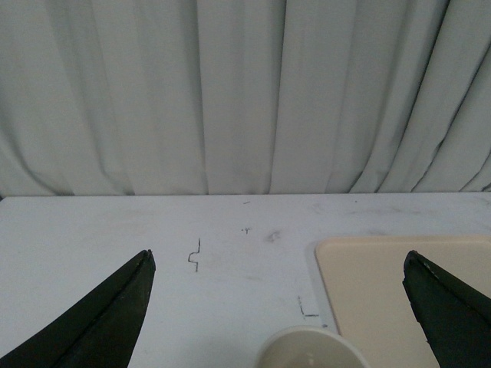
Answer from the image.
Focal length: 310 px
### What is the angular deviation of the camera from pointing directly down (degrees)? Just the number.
60

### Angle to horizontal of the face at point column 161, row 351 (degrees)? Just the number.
0

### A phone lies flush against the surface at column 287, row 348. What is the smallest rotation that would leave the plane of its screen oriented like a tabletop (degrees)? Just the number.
76

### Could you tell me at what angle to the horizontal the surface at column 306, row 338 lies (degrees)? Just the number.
77

